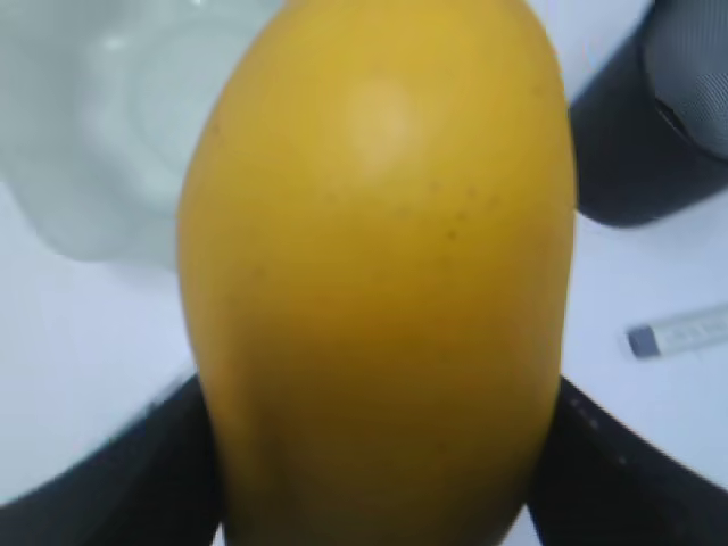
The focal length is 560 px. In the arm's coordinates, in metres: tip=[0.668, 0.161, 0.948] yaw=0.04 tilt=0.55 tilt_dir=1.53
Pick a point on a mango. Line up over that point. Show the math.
Mango: pixel (382, 274)
Spot straight below the gripper: (374, 400)
Error right in the image ≈ -0.002 m
Error up in the image ≈ 0.020 m
Image right, in the arm's axes = (cos(yaw), sin(yaw)) = (cos(0.04), sin(0.04)) = (0.999, 0.040)
Image up, in the arm's axes = (-sin(yaw), cos(yaw)) = (-0.040, 0.999)
Move = error right × image right + error up × image up = -0.002 × (0.999, 0.040) + 0.020 × (-0.040, 0.999) = (-0.003, 0.020) m
New position = tip + move = (0.668, 0.161) + (-0.003, 0.020) = (0.665, 0.181) m
Distance to move = √((-0.003)² + 0.020²) = 0.02022 m
Lined up to begin with (within 0.02 m)? 0.02022 ≥ 0.02, so no
